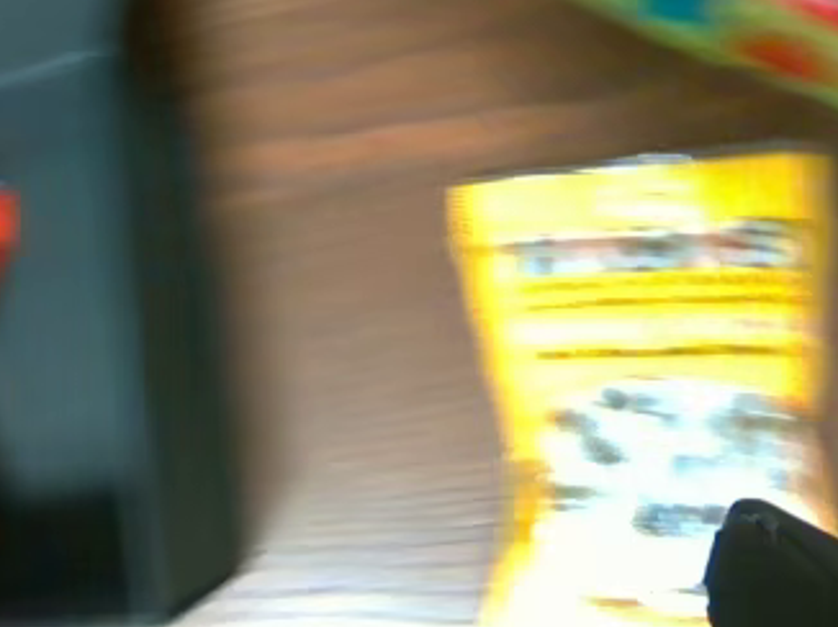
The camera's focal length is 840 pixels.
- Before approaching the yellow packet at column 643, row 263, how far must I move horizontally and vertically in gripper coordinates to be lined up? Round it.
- Move the gripper 11 centimeters right and 4 centimeters down.
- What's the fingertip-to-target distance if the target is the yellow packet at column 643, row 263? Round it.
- Distance from the fingertips to the yellow packet at column 643, row 263: 21 centimeters.
